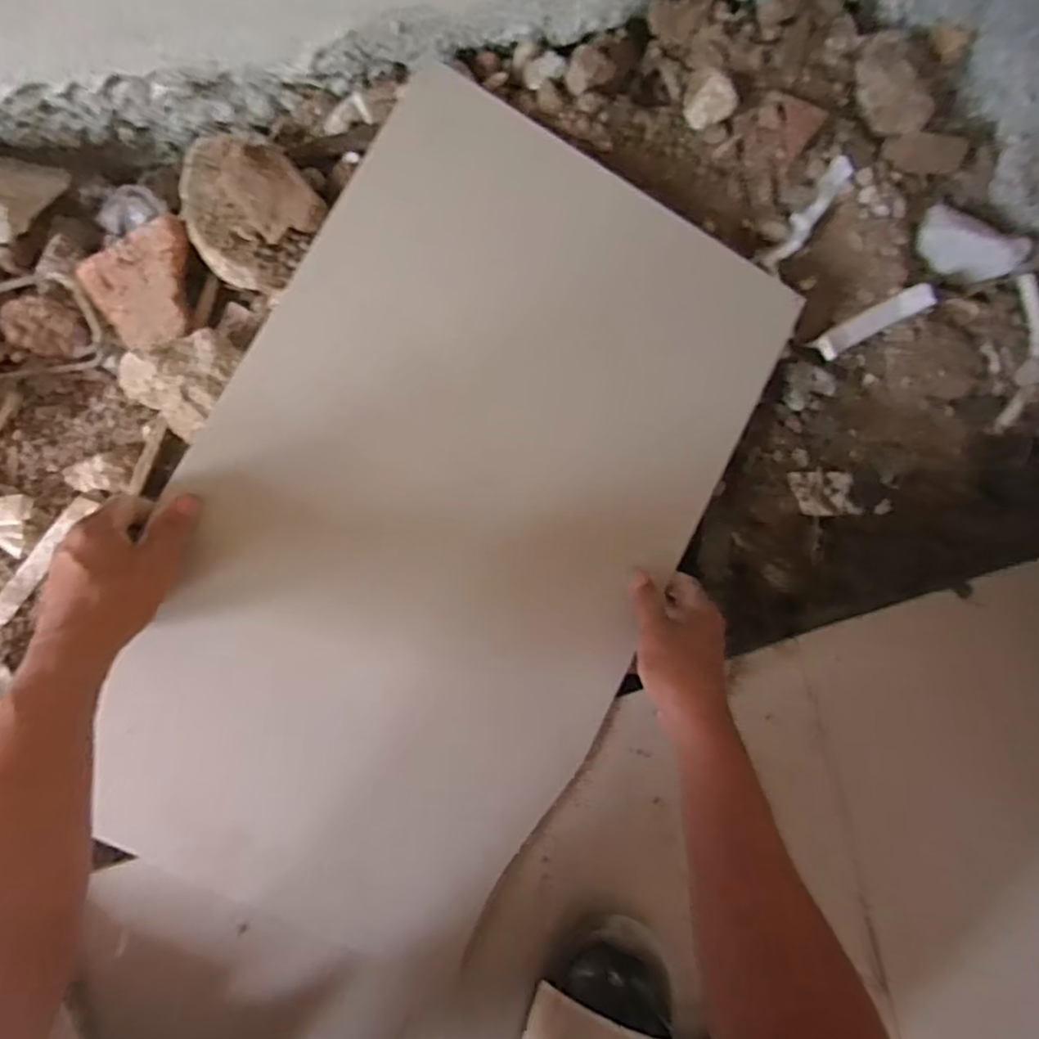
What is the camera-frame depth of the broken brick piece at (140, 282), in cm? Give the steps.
Opposite edges: (80, 286), (183, 224)
Physical span across the line of sight ≈ 9.0 cm
Span in pixels = sqrt((183 - 80)^2 + (286 - 224)^2) = 120 px
Focal length ≈ 640 px
Depth = focal length * physical span / span in pixels = 640 * 9.0 / 120 = 48.0 cm
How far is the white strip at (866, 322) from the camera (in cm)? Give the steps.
Opposite edges: (816, 351), (934, 289)
Physical span across the line of sight ≈ 11.5 cm
Span in pixels = sqrt((934 - 816)^2 + (351 - 289)^2) = 133 px
Depth = focal length * physical span / span in pixels = 640 * 11.5 / 133 = 55.3 cm
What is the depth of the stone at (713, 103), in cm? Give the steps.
Opposite edges: (703, 69), (703, 130)
Physical span across the line of sight ≈ 5.0 cm
Span in pixels = 130 - 69 = 61 px
Depth = focal length * physical span / span in pixels = 640 * 5.0 / 61 = 52.5 cm
